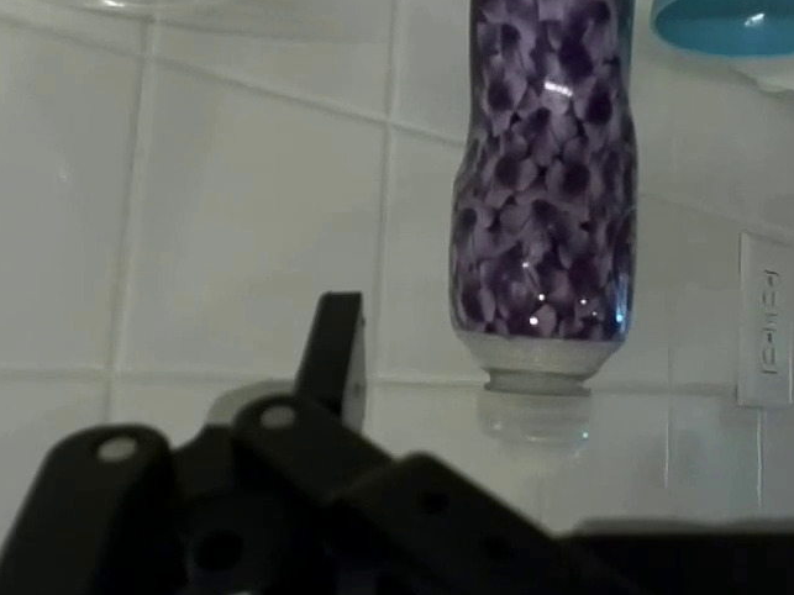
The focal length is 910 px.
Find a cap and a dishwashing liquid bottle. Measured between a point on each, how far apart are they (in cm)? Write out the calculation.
Cap: pixel (536, 420), depth ≈ 22.6 cm
Dishwashing liquid bottle: pixel (548, 153), depth ≈ 21.8 cm
Gap across the image ≈ 6.6 cm
Depth gap = 22.6 − 21.8 = 0.8 cm
Total distance = √(gap across the image² + depth gap²) = √(6.6² + 0.8²) = 6.6 cm
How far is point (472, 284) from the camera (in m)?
0.22
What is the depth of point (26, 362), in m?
0.28
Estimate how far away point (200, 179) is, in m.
0.33
